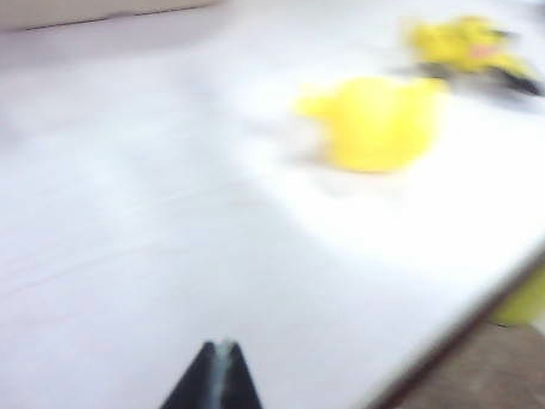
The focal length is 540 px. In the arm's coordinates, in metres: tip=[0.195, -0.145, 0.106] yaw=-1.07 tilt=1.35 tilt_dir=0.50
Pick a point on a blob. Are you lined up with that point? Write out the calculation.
Blob: pixel (375, 123)
Going straight down, the gripper lands: below the image
Offset right in the image ≈ 0.050 m
Offset up in the image ≈ 0.129 m
Image right, in the arm's axes = (cos(yaw), sin(yaw)) = (cos(-1.07), sin(-1.07)) = (0.480, -0.877)
Image up, in the arm's axes = (-sin(yaw), cos(yaw)) = (0.877, 0.480)
Move = offset right * image right + offset up * image up = 0.050 * (0.480, -0.877) + 0.129 * (0.877, 0.480) = (0.137, 0.018) m
New position = tip + move = (0.195, -0.145) + (0.137, 0.018) = (0.332, -0.127) m
Distance to move = sqrt(0.137^2 + 0.018^2) = 0.138 m
Lined up (within 0.02 m)? 0.138 >= 0.02, so no
